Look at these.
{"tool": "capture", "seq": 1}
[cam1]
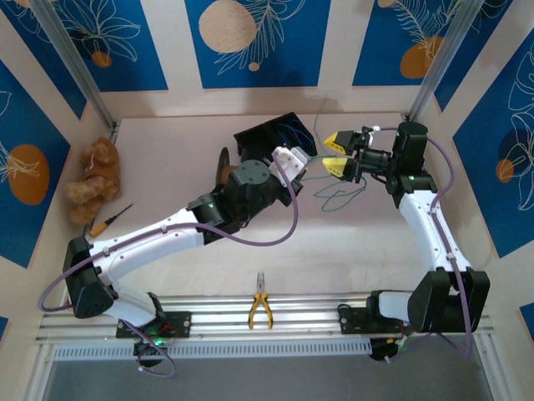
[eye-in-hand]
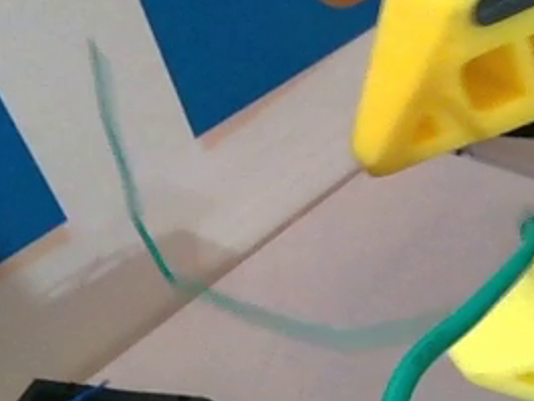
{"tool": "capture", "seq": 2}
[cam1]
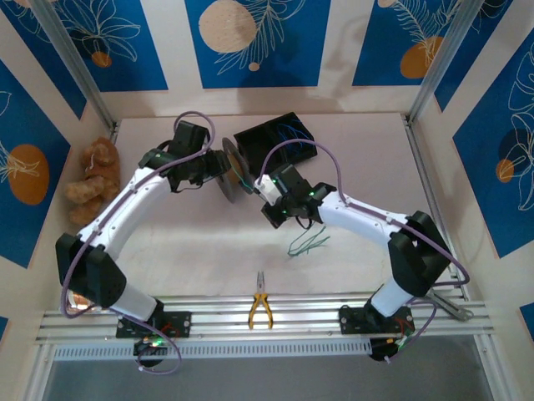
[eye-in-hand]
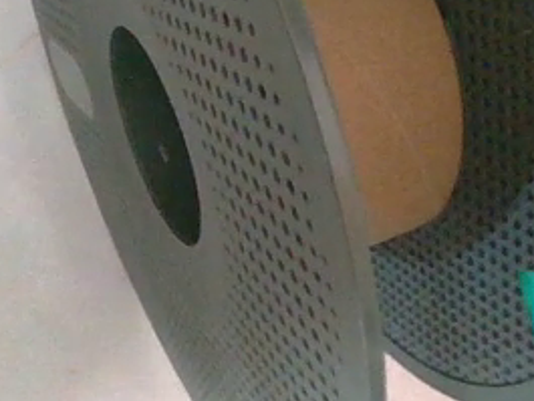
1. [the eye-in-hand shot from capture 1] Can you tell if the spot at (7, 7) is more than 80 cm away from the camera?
No
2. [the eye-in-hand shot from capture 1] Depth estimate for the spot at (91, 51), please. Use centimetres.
About 61.0 cm
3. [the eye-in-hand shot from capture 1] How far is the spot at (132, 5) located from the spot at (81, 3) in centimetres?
About 4.0 cm
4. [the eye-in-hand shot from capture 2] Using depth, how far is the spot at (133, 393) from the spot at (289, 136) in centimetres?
About 20.2 cm
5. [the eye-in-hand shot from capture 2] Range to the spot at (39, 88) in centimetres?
About 28.6 cm
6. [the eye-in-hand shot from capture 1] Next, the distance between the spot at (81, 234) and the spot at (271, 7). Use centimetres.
About 24.9 cm
